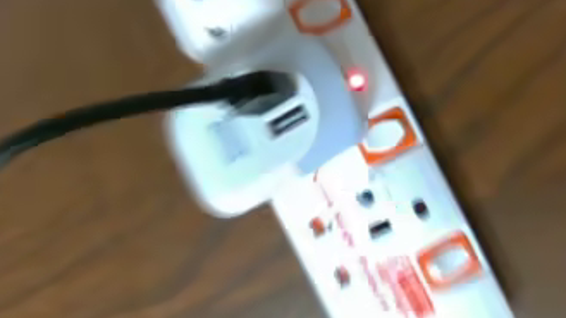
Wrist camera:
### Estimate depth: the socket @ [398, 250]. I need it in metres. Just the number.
0.215

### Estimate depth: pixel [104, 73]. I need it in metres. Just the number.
0.274

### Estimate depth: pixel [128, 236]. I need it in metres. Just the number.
0.276

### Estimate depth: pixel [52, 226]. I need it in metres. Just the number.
0.289

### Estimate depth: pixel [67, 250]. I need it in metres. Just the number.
0.287

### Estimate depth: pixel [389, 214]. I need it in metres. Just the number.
0.216

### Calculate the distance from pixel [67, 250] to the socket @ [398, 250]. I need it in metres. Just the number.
0.173

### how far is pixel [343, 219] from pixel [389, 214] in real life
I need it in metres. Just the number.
0.018

